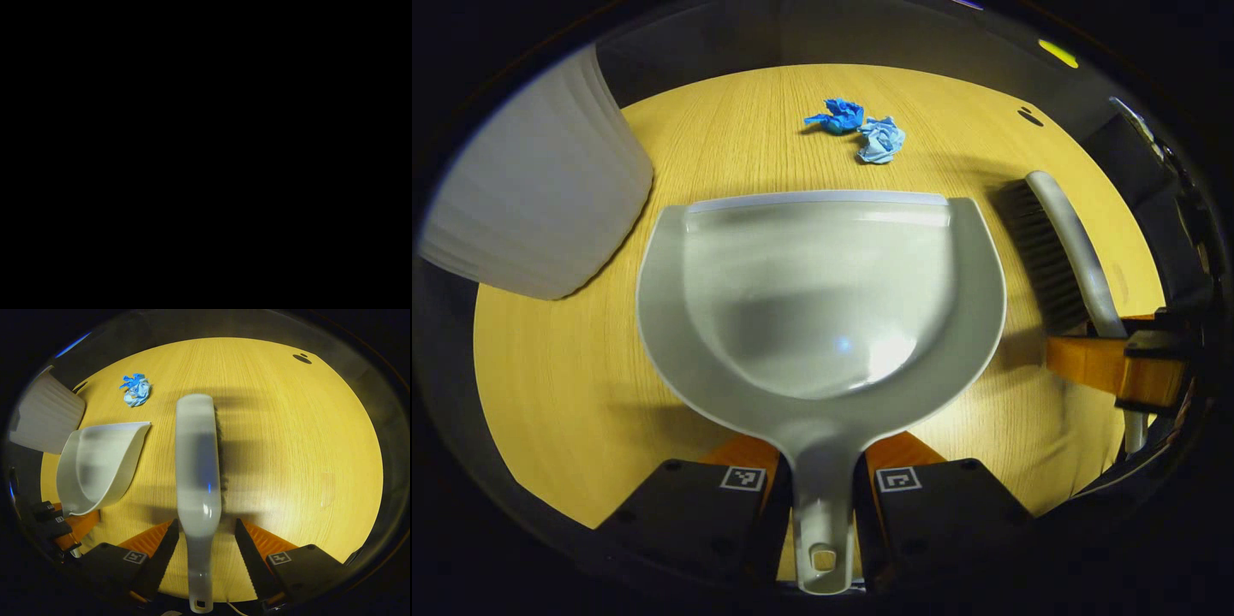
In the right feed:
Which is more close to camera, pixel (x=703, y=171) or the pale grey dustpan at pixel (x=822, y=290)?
The pale grey dustpan at pixel (x=822, y=290).
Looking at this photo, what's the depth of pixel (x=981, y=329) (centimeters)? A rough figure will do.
13 centimeters.
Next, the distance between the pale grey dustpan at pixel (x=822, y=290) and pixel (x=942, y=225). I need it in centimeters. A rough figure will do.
10 centimeters.
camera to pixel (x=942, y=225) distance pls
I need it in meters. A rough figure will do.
0.16 meters.
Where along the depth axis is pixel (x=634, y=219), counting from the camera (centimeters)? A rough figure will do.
17 centimeters.
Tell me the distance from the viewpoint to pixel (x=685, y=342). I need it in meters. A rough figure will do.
0.13 meters.
